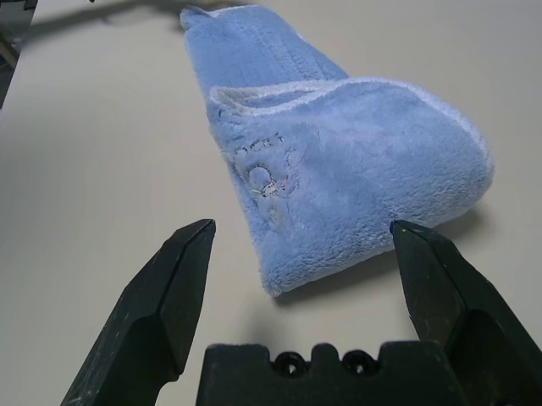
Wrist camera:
- range to the towel at (338, 161): 11.6 cm
- direct distance the towel at (338, 161)–the point at (52, 392): 14.5 cm
- camera-to-point at (375, 150) distance: 11.5 cm
